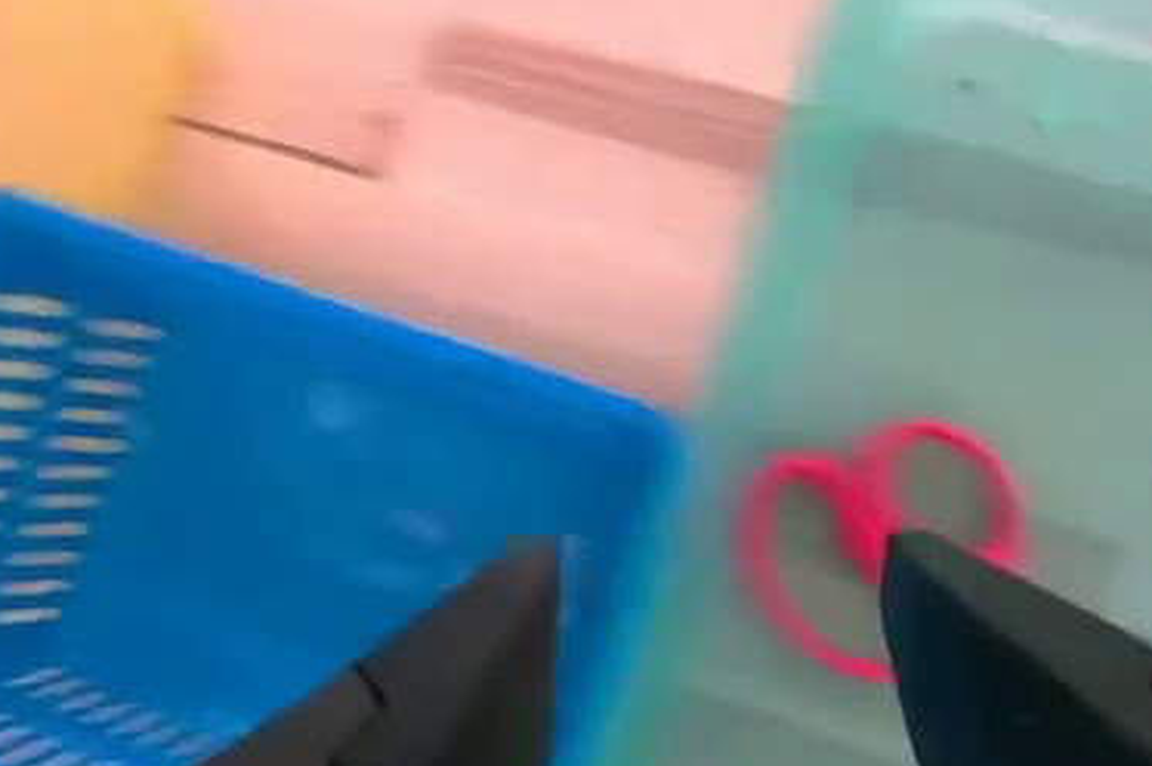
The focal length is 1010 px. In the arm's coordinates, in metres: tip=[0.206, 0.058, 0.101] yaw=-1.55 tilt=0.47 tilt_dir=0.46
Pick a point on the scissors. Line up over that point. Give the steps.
Scissors: at (857, 480)
Going straight down, the gripper lands at: (806, 530)
Offset right in the image ≈ 0.011 m
Offset up in the image ≈ 0.012 m
Image right, in the arm's axes = (cos(yaw), sin(yaw)) = (cos(-1.55), sin(-1.55)) = (0.021, -1.000)
Image up, in the arm's axes = (-sin(yaw), cos(yaw)) = (1.000, 0.021)
Move = offset right × image right + offset up × image up = 0.011 × (0.021, -1.000) + 0.012 × (1.000, 0.021) = (0.012, -0.011) m
New position = tip + move = (0.206, 0.058) + (0.012, -0.011) = (0.218, 0.047) m
Length of the move = √(0.012² + (-0.011)²) = 0.016 m
Already lined up (within 0.02 m)? 0.016 < 0.02, so yes
